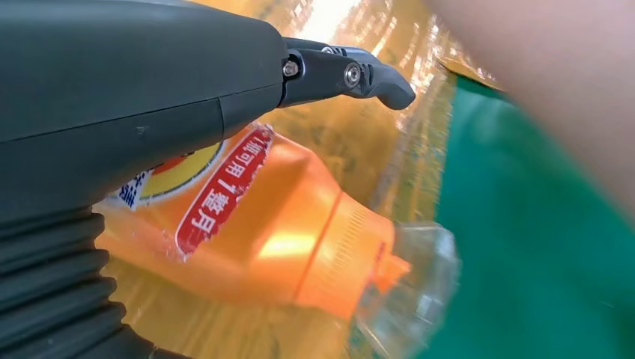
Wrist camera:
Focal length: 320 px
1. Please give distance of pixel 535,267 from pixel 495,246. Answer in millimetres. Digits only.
26
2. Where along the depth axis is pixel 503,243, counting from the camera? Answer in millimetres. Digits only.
185
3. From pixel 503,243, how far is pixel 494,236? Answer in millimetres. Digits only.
6
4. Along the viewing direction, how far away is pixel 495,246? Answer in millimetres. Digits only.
183
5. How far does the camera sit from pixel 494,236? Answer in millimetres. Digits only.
186
